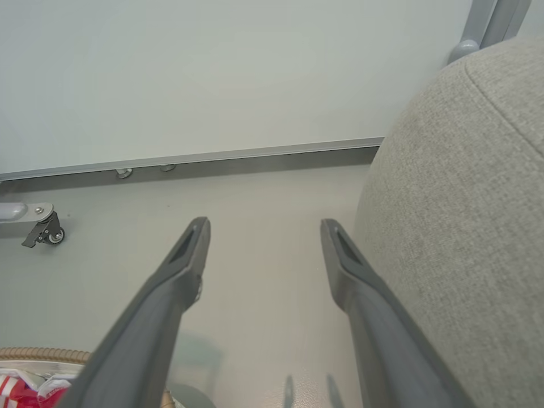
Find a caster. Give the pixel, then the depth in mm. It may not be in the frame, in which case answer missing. (47, 233), 500 millimeters
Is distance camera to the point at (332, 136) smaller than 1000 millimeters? Yes.
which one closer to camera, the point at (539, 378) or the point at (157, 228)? The point at (539, 378).
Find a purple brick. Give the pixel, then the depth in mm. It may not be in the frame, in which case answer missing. missing
